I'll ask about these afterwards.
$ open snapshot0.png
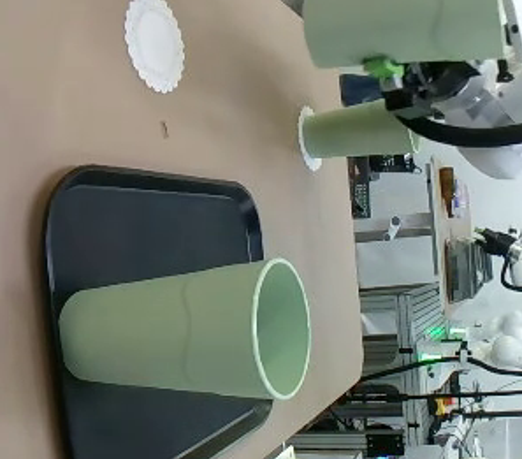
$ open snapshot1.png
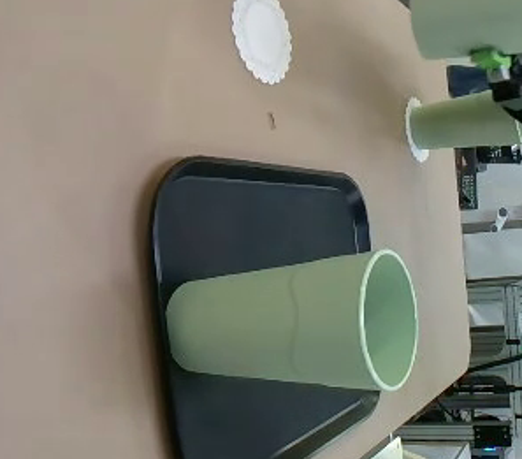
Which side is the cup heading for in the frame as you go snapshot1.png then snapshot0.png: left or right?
left
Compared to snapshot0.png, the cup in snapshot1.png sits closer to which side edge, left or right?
right
